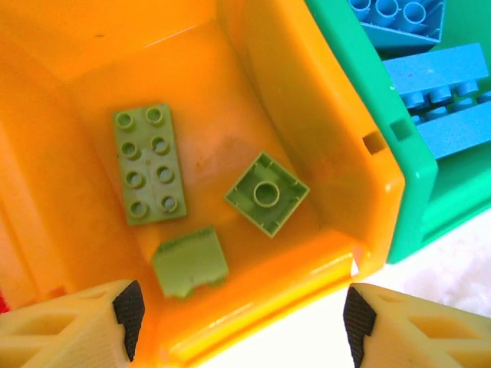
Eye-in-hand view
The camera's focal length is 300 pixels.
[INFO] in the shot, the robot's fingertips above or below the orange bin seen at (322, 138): below
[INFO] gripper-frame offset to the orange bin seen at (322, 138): 3.2 cm right; 3.6 cm up; 4.9 cm forward
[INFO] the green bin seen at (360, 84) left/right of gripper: right
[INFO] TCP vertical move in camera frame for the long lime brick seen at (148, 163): up
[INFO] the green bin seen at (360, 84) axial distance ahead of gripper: 3.9 cm
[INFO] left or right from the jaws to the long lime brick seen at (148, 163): left
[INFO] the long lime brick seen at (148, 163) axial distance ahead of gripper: 8.1 cm
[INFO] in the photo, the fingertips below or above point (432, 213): below
